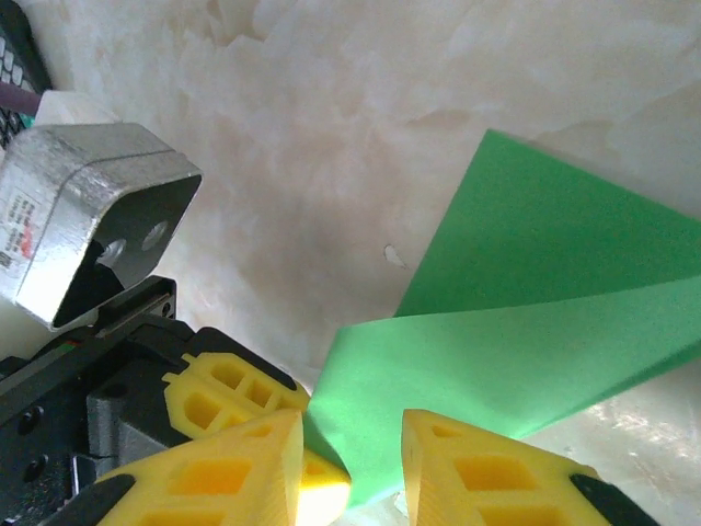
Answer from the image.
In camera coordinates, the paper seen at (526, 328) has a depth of 12 centimeters.
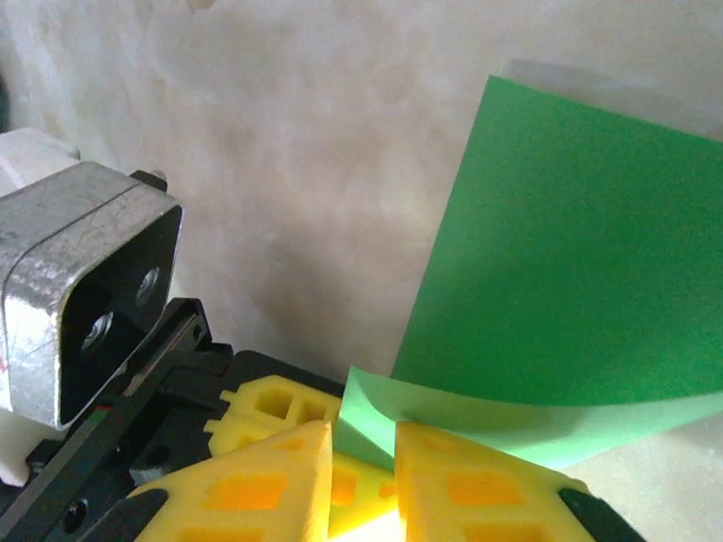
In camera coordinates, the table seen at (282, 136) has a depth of 14 centimeters.
